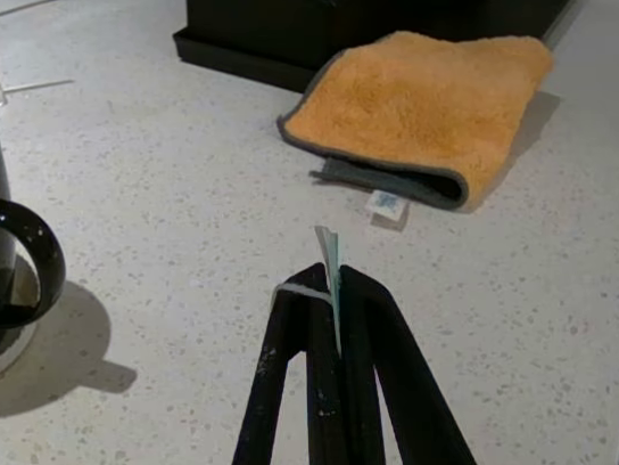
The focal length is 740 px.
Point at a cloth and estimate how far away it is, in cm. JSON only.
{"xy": [411, 108], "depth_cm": 46.6}
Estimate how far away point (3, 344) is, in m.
0.325
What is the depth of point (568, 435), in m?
0.309
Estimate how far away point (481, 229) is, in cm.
41.1
